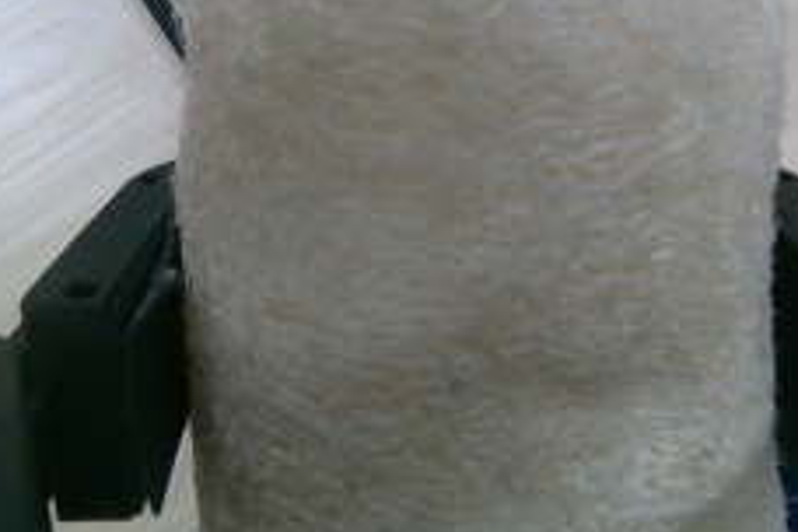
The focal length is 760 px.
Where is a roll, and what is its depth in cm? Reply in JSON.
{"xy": [481, 246], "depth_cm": 6.3}
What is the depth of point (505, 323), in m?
0.064
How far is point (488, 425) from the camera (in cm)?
6.5
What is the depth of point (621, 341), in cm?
6.5
